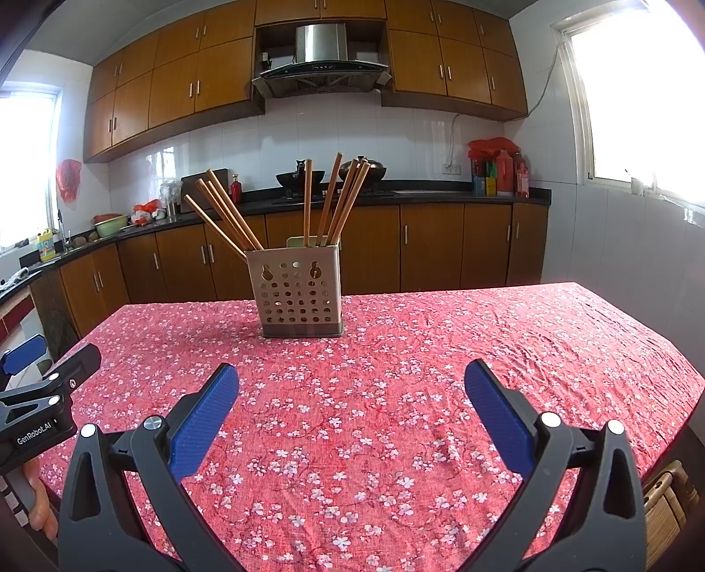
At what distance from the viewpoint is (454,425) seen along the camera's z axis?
230 mm

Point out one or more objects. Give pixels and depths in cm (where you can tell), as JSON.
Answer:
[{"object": "wicker seat", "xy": [666, 502]}, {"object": "red floral cloth", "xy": [441, 374], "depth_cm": 30.7}, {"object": "dark counter", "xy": [441, 194], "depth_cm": 157.6}, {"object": "perforated beige utensil holder", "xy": [298, 291], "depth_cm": 37.6}]

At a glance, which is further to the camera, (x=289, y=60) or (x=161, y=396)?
(x=289, y=60)

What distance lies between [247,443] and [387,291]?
56.92 inches

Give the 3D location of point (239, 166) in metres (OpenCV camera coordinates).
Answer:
(-0.834, -0.887, 1.766)

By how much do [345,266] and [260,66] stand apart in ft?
5.085

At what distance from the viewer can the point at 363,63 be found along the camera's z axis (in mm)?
1217

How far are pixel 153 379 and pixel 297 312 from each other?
0.243m

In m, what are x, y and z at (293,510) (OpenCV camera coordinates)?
(-0.046, 0.175, 0.155)

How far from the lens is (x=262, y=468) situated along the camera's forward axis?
0.629ft

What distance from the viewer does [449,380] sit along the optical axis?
29.4cm

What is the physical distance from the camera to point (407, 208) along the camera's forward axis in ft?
4.781

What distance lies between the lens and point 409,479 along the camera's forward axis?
0.592 ft

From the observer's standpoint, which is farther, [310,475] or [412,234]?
[412,234]

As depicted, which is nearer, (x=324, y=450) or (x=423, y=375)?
(x=324, y=450)

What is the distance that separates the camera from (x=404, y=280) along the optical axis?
1.611 meters

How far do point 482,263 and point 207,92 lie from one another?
2.128 m

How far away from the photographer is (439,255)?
1574mm
